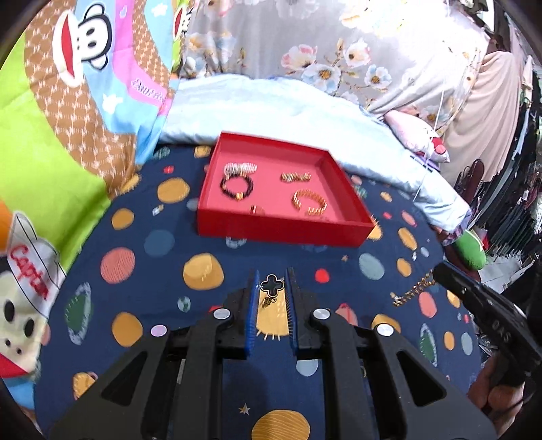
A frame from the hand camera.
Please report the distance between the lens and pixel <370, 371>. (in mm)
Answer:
52
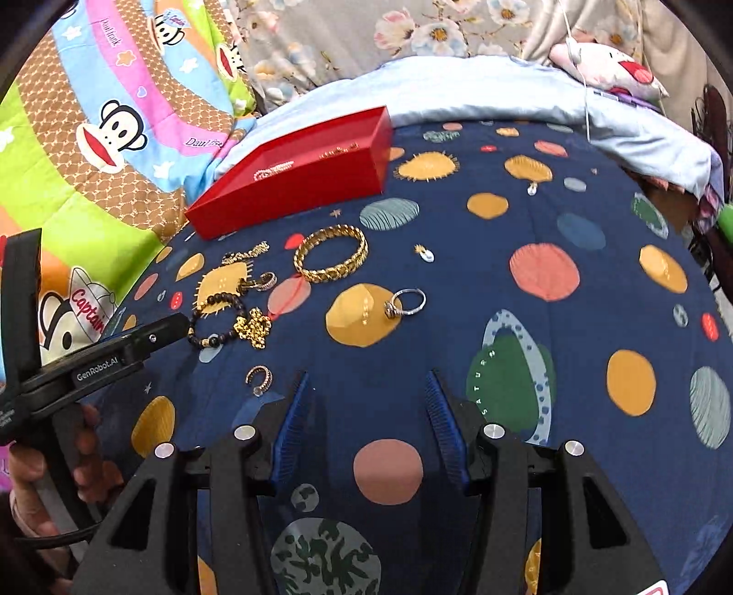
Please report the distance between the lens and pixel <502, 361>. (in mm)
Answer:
122
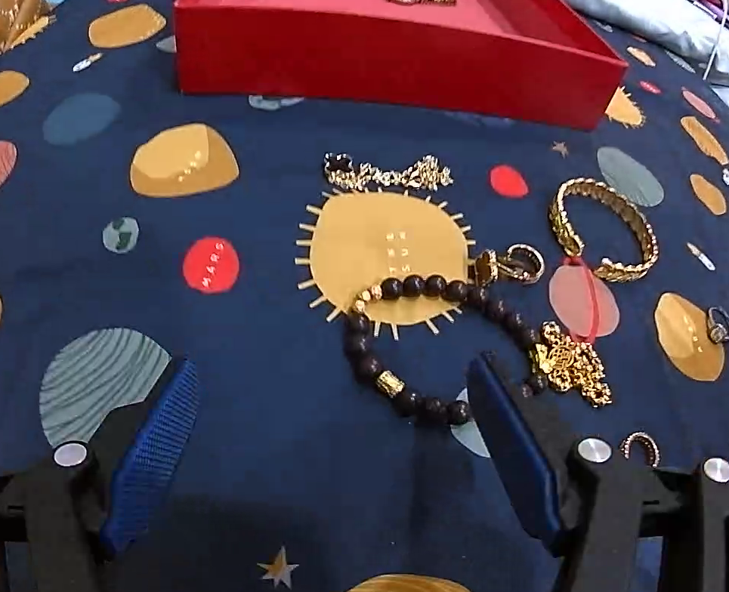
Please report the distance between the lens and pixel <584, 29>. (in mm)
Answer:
237
